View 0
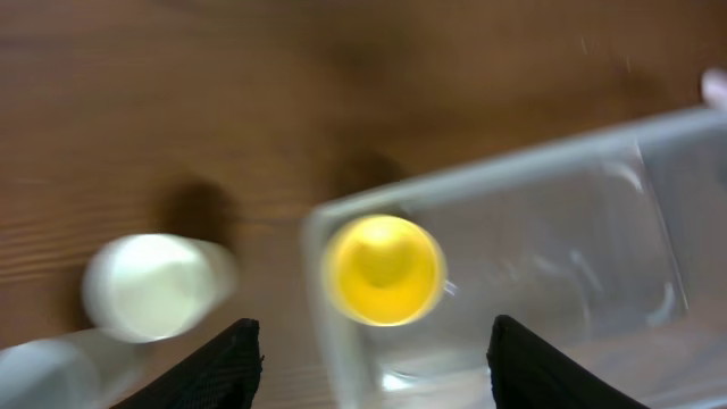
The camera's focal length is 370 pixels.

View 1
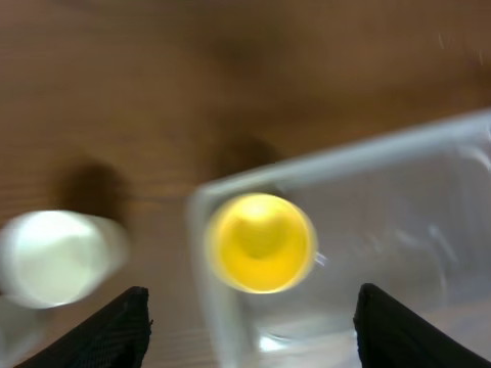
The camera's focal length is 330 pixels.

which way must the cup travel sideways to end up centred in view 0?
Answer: Right
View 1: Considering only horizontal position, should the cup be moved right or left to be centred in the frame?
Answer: Right
